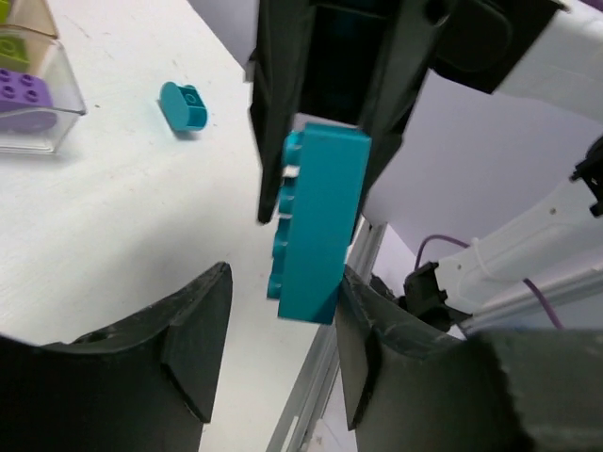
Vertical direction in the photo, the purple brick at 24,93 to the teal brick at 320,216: down.
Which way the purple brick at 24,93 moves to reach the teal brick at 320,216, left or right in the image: right.
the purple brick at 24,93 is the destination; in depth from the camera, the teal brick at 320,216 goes farther
